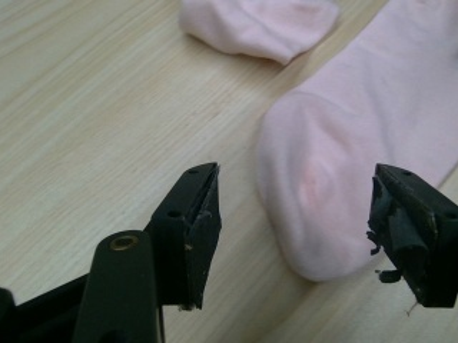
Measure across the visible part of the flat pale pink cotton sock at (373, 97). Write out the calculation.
Real size ≈ 8.1 cm
Endpoints: (332, 58), (451, 169)
Size in the image = √((451 - 332)² + (169 - 58)²) = 163 px
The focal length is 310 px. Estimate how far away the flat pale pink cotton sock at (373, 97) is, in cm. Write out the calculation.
Distance from the camera = focal length · real size / size in the image = 310 · 8.1 / 163 = 15.4 cm
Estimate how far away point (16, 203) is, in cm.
13.3
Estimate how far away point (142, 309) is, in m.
0.05
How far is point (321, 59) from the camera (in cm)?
16.5
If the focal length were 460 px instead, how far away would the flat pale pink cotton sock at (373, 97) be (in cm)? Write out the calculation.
Distance from the camera = focal length · real size / size in the image = 460 · 8.1 / 163 = 22.9 cm
